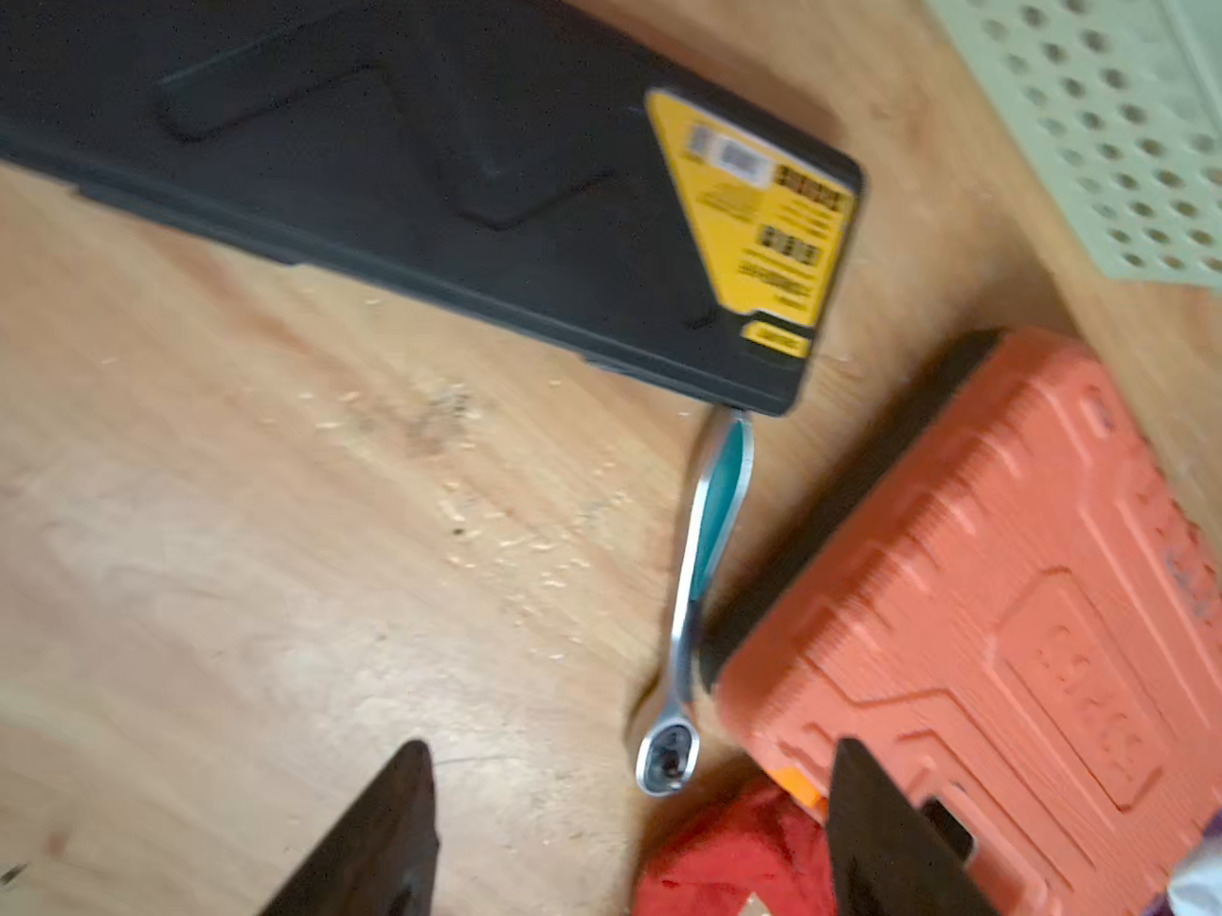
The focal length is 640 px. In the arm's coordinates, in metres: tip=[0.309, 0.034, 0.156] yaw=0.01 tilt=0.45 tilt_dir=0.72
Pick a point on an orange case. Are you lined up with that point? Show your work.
Orange case: at (1005, 628)
Spot straight below the gripper: (491, 493)
Offset right in the picture ~ 0.180 m
Offset up in the picture ~ -0.052 m
Picture right, in the arm's axes = (cos(yaw), sin(yaw)) = (cos(0.01), sin(0.01)) = (1.000, 0.010)
Picture up, in the arm's axes = (-sin(yaw), cos(yaw)) = (-0.010, 1.000)
Move = offset right * picture right + offset up * picture up = 0.180 * (1.000, 0.010) + (-0.052) * (-0.010, 1.000) = (0.181, -0.050) m
New position = tip + move = (0.309, 0.034) + (0.181, -0.050) = (0.490, -0.016) m
Length of the move = sqrt(0.181**2 + (-0.050)**2) = 0.188 m
Lined up (within 0.02 m)? 0.188 >= 0.02, so no
